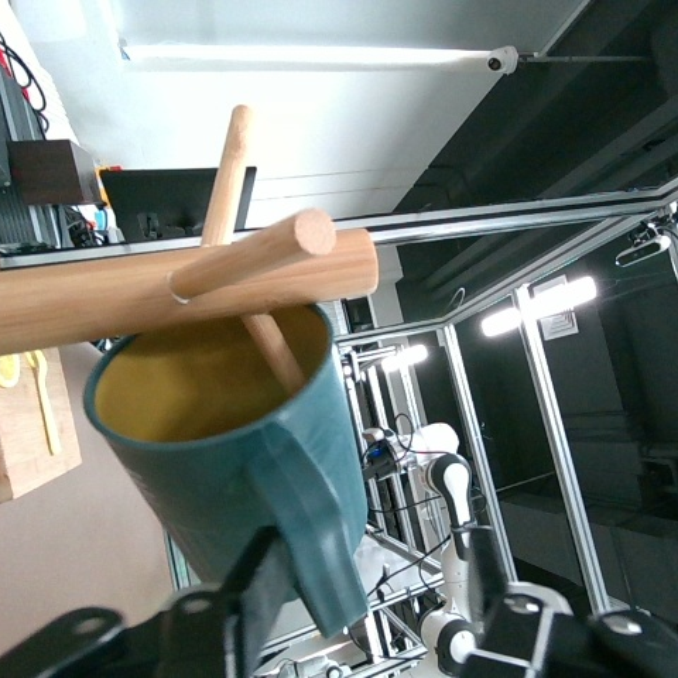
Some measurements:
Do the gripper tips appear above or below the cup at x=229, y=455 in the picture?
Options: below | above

below

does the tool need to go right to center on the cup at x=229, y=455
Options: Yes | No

No

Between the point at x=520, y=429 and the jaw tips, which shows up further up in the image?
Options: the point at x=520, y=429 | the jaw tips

the point at x=520, y=429

